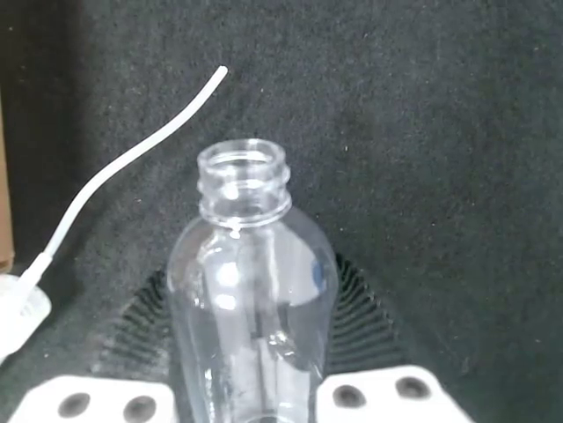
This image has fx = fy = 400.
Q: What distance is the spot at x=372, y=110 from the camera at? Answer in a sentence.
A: Looking through the camera, the spot at x=372, y=110 is about 6.0 inches away.
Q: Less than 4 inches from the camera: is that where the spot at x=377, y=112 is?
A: no
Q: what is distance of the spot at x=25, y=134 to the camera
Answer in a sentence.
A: The spot at x=25, y=134 is at a depth of 5.8 inches.
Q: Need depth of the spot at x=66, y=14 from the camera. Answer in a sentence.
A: Seen from the camera, the spot at x=66, y=14 lies at a depth of 5.8 inches.
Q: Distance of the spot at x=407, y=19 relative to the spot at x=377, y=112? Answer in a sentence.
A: The real-world distance between the spot at x=377, y=112 and the spot at x=407, y=19 is approximately 1.4 inches.
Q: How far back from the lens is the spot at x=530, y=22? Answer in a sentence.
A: The spot at x=530, y=22 appears at a camera distance of 6.1 inches.
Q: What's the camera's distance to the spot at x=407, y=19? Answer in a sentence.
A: The spot at x=407, y=19 lies at roughly 6.0 inches from the camera.
